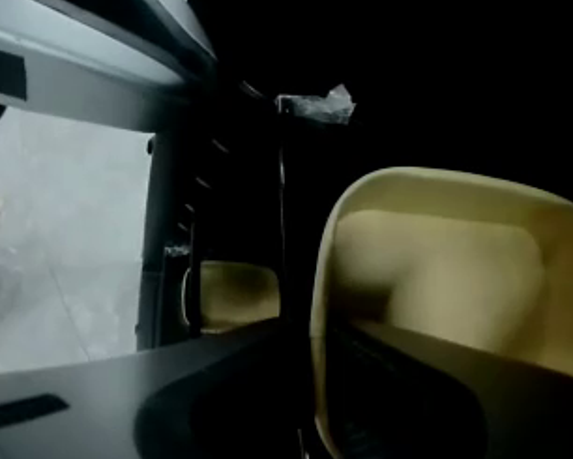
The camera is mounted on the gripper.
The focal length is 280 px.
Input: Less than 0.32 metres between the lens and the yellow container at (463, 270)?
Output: Yes
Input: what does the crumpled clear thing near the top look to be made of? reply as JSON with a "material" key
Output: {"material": "thin clear plastic"}
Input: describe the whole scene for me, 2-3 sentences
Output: The view is of a very dark area with a large pale yellow, rounded container on the right and a smaller yellowish shape to its left. A crumpled piece of something clear sits near the top, and a bright grey, floor-like surface shows on the left. Dark-padded gripper parts come in from the bottom edge.
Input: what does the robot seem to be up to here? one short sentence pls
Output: It seems to be reaching into a dark space, close to a rounded container.
